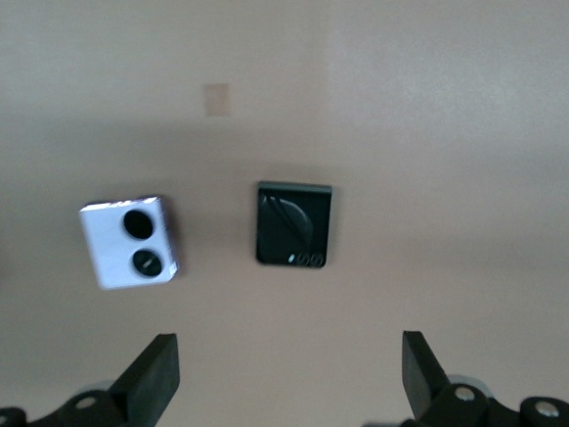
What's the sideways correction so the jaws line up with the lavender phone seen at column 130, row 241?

Left 17.1 centimeters.

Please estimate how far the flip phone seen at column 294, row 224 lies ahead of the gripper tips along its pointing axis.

21.2 centimeters.

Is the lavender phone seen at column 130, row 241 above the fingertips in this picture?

Yes.

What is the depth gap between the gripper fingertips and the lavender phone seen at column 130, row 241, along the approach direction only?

20.3 centimeters.

